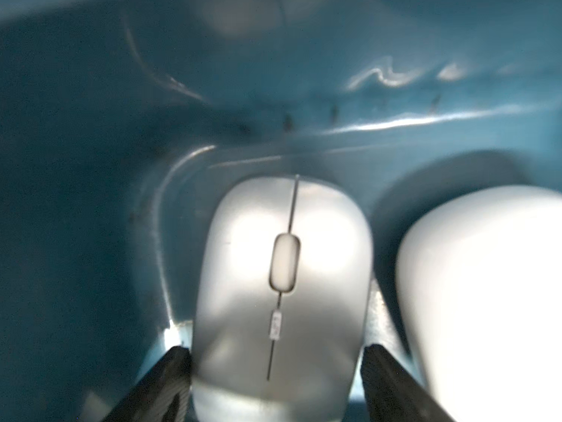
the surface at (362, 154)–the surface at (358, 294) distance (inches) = 1.7
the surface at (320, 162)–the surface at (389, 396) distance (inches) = 2.8
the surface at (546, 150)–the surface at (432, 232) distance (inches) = 1.8
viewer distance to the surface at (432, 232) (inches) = 3.0
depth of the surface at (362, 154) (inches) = 3.4
